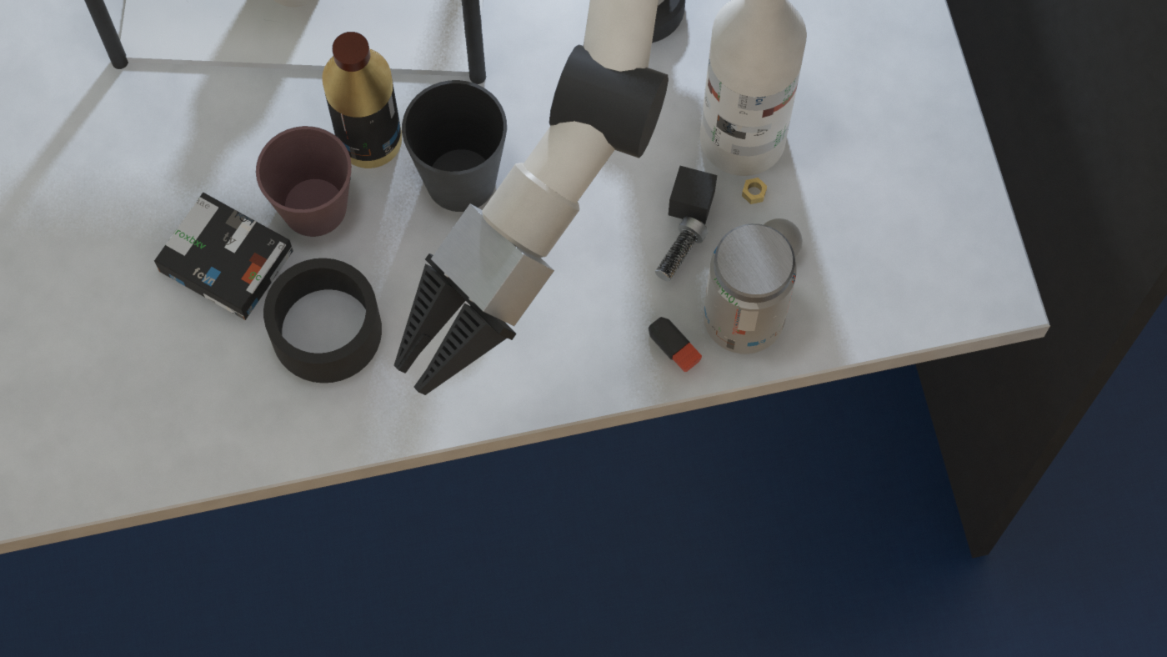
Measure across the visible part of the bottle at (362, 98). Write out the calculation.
Real size: about 5.7 cm
Edge pixels: (328, 106), (395, 92)
Size in pixels = sqrt((395 - 328)^2 + (106 - 92)^2) = 68 px
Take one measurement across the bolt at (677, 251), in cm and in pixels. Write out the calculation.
Real size: about 6.1 cm
Edge pixels: (660, 278), (699, 220)
Size in pixels = sqrt((699 - 660)^2 + (278 - 220)^2) = 70 px
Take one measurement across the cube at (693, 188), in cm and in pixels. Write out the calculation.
Real size: about 4.1 cm
Edge pixels: (686, 216), (699, 170)
Size in pixels = sqrt((699 - 686)^2 + (216 - 170)^2) = 48 px
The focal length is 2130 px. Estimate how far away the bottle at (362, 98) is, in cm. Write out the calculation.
Depth = focal length * real size / size in pixels = 2130 * 5.7 / 68 = 178.5 cm
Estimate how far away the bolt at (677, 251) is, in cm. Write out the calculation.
Depth = focal length * real size / size in pixels = 2130 * 6.1 / 70 = 185.6 cm
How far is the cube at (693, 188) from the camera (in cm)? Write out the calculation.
Depth = focal length * real size / size in pixels = 2130 * 4.1 / 48 = 181.9 cm
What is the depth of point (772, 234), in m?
1.705
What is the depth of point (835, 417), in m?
2.613
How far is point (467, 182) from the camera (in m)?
1.774
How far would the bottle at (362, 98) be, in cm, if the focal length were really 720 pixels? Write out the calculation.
Depth = focal length * real size / size in pixels = 720 * 5.7 / 68 = 60.4 cm
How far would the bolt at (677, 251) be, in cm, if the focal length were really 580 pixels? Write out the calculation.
Depth = focal length * real size / size in pixels = 580 * 6.1 / 70 = 50.5 cm
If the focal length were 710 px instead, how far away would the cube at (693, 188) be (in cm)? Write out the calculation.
Depth = focal length * real size / size in pixels = 710 * 4.1 / 48 = 60.6 cm
